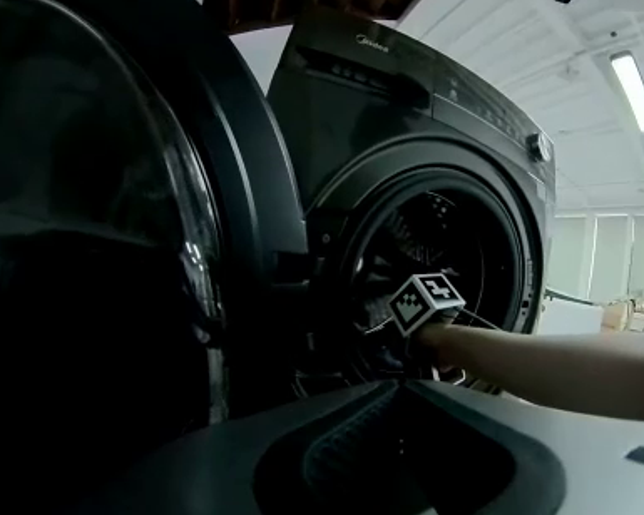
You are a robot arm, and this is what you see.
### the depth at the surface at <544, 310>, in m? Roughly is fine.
That's 2.20 m.

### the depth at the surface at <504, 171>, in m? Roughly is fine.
That's 0.33 m.

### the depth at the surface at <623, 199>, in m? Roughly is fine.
That's 2.74 m.

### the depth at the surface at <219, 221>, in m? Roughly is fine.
That's 0.18 m.

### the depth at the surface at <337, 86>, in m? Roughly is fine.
That's 0.28 m.

